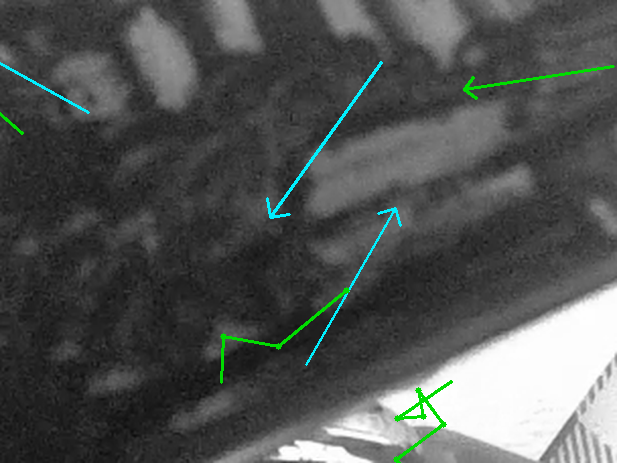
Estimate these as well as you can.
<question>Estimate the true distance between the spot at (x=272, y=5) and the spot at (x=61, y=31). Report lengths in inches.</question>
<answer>around 0.6 in</answer>
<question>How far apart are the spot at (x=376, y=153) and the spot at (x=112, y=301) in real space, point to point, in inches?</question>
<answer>around 0.8 in</answer>
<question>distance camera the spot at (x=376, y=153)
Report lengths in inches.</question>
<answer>around 2.2 in</answer>
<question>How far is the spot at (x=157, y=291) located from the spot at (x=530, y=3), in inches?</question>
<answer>around 1.4 in</answer>
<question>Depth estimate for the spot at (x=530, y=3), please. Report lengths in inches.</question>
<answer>around 2.4 in</answer>
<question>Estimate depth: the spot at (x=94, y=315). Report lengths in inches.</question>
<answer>around 2.1 in</answer>
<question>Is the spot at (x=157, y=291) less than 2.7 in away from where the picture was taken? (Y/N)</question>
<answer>Y</answer>
